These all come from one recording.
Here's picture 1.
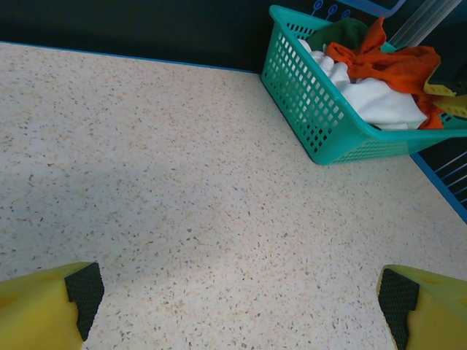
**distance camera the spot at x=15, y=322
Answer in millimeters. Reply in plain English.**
I'd say 60 mm.

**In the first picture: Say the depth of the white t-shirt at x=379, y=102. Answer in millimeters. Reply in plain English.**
About 383 mm from the camera.

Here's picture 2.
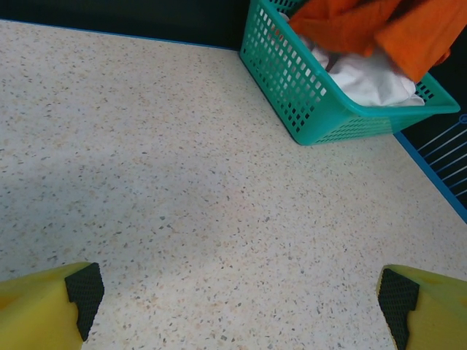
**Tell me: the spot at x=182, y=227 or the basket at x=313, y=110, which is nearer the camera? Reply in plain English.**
the spot at x=182, y=227

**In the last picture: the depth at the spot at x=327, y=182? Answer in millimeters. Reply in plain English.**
Somewhere near 375 mm.

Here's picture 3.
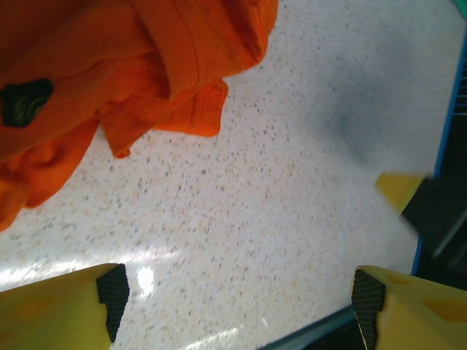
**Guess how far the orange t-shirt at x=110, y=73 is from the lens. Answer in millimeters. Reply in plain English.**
Roughly 131 mm from the viewpoint.

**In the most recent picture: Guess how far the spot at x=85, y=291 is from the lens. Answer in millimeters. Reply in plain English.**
Close to 71 mm.

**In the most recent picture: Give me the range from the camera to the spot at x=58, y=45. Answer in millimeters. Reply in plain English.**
About 108 mm from the camera.

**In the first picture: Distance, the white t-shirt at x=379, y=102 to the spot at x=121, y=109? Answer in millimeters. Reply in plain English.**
Just about 331 mm.

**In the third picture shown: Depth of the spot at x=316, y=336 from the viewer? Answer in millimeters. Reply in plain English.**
The camera is 374 mm from the spot at x=316, y=336.

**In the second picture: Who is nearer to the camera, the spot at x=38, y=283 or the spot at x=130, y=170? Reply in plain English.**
It's the spot at x=38, y=283.

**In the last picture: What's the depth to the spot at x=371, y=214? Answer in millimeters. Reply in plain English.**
Looks like 419 mm.

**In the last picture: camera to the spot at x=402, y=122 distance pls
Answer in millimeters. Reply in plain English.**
Its depth is about 430 mm.

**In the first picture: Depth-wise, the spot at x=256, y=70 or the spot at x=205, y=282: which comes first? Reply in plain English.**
The spot at x=205, y=282.

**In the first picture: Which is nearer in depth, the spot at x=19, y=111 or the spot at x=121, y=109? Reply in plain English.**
It looks like the spot at x=19, y=111 is nearer.

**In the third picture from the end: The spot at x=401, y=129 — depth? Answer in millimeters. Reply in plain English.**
The camera is 389 mm from the spot at x=401, y=129.

